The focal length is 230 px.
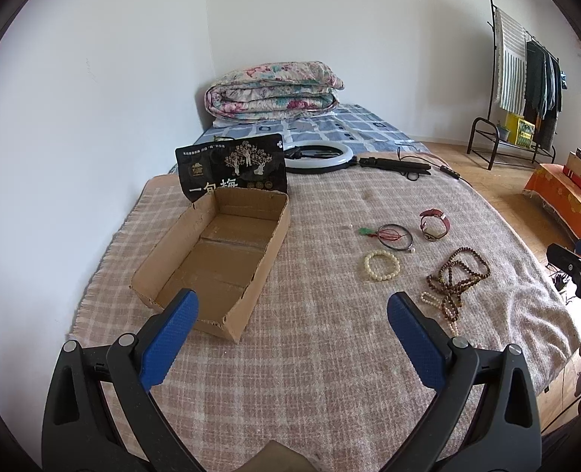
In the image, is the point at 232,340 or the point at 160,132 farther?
the point at 160,132

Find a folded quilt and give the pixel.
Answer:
(273, 90)

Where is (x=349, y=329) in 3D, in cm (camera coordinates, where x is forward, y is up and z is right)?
(27.5, -12.1, 7.6)

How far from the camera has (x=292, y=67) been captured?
956mm

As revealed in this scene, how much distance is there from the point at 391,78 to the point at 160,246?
1885 mm

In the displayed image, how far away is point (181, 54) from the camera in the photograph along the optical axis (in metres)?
0.743

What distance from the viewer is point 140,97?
0.516 meters

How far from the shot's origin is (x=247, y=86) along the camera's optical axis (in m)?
0.993

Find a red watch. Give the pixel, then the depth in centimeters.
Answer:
(434,224), 40.8 centimeters

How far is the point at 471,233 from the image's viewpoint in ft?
1.235

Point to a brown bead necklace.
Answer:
(458, 274)

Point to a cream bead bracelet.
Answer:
[382,265]

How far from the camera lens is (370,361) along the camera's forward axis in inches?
9.36

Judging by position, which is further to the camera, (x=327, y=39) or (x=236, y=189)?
(x=327, y=39)

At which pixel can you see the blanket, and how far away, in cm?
(327, 365), 24.2 cm

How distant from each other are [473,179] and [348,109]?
1.011 meters

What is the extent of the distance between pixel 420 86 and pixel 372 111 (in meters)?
0.510

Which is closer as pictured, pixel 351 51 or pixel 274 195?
pixel 274 195

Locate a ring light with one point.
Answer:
(320, 158)

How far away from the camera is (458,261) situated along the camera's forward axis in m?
0.326

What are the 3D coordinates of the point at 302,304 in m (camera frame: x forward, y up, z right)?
(0.309, -0.094, 0.017)

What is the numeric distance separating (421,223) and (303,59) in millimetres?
1500

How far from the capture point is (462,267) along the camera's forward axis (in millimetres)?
320
